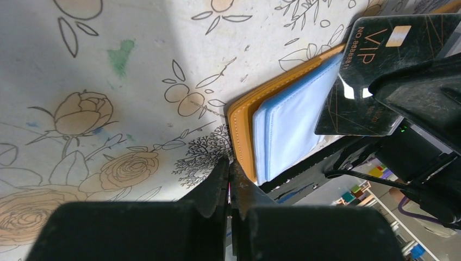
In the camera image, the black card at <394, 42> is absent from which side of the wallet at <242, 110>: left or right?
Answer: left
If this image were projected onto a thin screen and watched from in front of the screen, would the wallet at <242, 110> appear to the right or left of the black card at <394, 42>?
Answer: left
